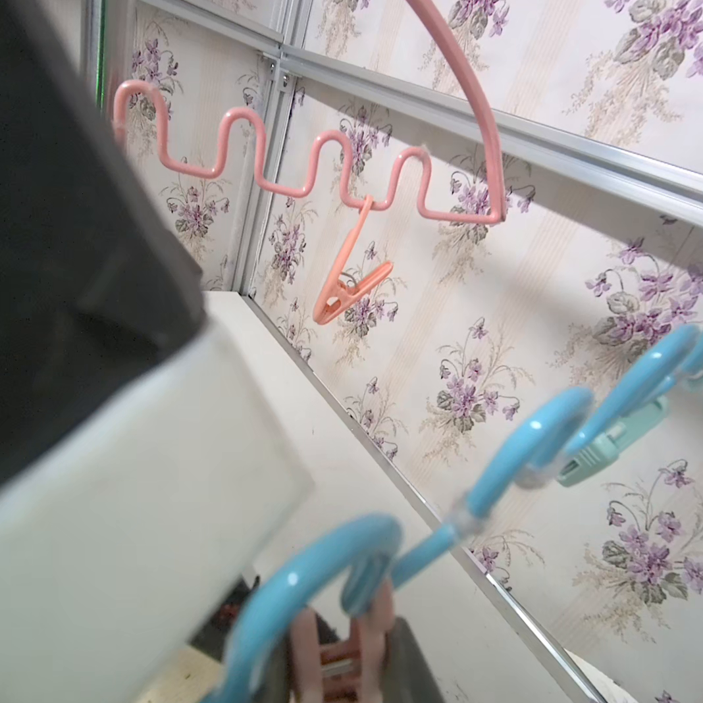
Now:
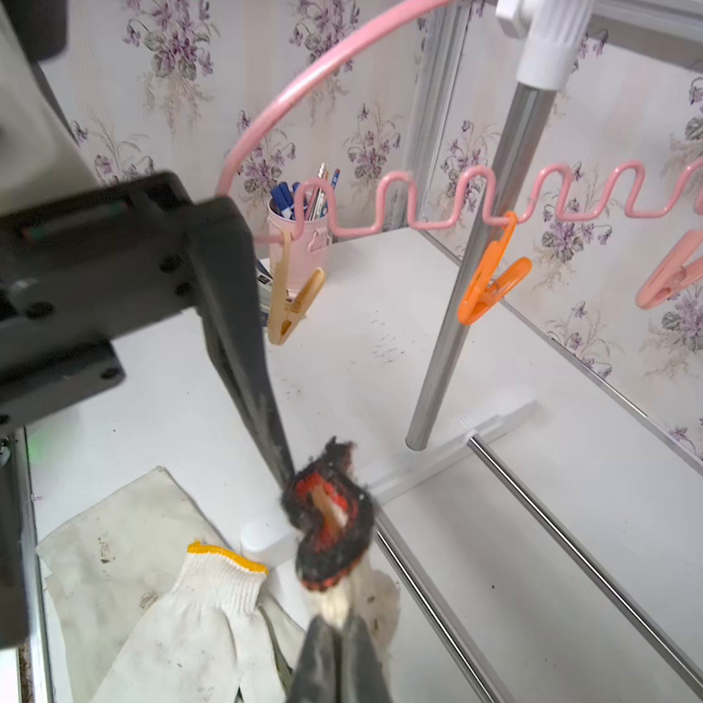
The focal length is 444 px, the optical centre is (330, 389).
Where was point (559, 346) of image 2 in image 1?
[352, 422]
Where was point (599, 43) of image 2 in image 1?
[386, 135]
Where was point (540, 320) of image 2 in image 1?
[341, 395]
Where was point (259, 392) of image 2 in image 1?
moved
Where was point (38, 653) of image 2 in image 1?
out of view
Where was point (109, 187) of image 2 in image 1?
moved
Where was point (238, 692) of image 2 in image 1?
out of view
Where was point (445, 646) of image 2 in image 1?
out of view
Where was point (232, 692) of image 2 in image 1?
out of view
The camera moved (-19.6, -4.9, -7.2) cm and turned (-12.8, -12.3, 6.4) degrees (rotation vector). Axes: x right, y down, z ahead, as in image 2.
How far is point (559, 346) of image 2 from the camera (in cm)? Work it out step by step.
Match in image 1: (352, 422)
Lens distortion: small
Corrected for the turn = (352, 422) rotated by (12.8, 12.3, -6.4) degrees = (449, 313)
Disparity in x = 449 − 559 = -110 px
Pixels from centre = 449 − 330 = 119 px
Depth = (focal length × move right − pixels from centre × move ahead) ÷ disparity = (444 × (-19.6) − 119 × (-7.2)) ÷ (-110) = (-8702.4 − (-856.8)) ÷ (-110) = -7845.6 ÷ (-110) = 71.3 cm
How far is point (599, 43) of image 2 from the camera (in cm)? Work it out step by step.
Match in image 1: (386, 135)
Lens distortion: small, but non-square pixels can throw off triangulation
Depth by eye ≈ 57.5 cm
